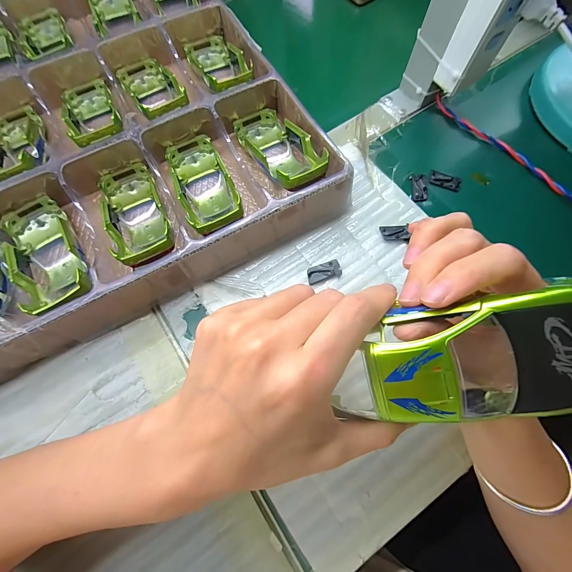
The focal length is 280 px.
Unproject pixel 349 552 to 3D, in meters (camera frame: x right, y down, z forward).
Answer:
(0.047, 0.198, 0.210)

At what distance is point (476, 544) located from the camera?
333mm

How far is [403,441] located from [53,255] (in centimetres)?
37.2

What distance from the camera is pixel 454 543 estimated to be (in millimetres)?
343

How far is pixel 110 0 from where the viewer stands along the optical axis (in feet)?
1.295

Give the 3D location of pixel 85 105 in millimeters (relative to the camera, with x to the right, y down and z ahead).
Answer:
(-254, -228, 357)

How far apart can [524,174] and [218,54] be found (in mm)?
403

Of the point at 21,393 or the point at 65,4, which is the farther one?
the point at 65,4

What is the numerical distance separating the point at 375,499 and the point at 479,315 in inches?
7.41

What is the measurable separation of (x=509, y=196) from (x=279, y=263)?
10.01 inches

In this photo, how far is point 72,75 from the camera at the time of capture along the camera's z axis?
13.41 inches

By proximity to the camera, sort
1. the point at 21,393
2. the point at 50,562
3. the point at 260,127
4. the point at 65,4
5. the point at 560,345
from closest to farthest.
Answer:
the point at 560,345, the point at 50,562, the point at 21,393, the point at 260,127, the point at 65,4

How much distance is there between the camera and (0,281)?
0.848 feet

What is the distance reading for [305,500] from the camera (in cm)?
22.0

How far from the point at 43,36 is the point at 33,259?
360mm

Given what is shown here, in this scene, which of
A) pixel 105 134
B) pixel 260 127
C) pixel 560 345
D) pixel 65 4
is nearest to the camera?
pixel 560 345

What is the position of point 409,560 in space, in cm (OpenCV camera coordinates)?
(15.4, 34.2, 35.3)

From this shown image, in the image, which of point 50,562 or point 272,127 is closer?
point 50,562

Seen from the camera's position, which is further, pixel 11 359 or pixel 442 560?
pixel 442 560

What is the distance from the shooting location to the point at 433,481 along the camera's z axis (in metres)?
0.224

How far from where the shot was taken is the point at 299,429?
0.108 meters

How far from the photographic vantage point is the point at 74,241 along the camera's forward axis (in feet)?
0.862

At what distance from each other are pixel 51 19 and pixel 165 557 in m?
0.650
